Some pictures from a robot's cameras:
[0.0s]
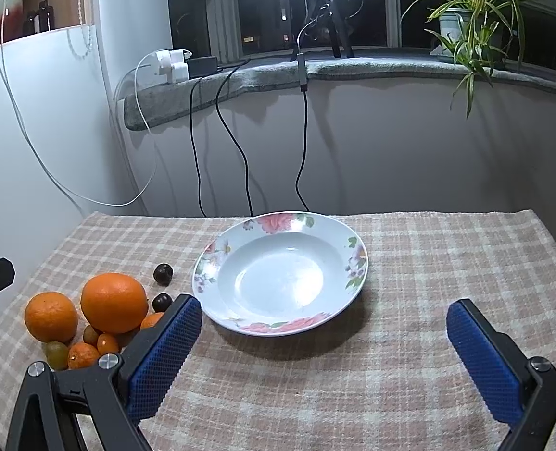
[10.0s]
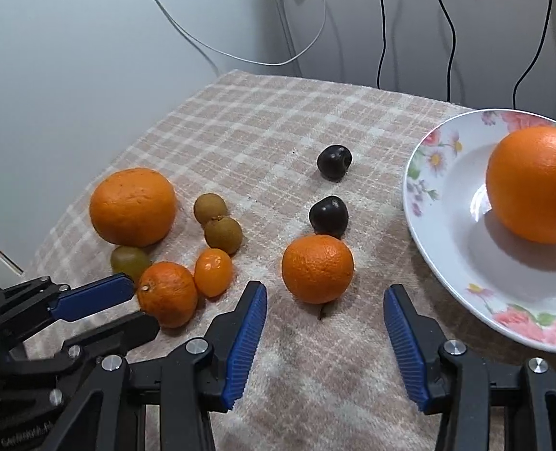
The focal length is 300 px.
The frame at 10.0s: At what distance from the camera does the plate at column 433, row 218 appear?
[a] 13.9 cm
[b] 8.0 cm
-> a
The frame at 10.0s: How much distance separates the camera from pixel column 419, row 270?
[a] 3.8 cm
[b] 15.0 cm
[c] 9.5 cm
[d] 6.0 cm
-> b
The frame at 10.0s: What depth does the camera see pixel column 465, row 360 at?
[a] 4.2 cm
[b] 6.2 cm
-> b
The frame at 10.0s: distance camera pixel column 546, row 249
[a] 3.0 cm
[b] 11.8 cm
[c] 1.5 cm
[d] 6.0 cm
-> b
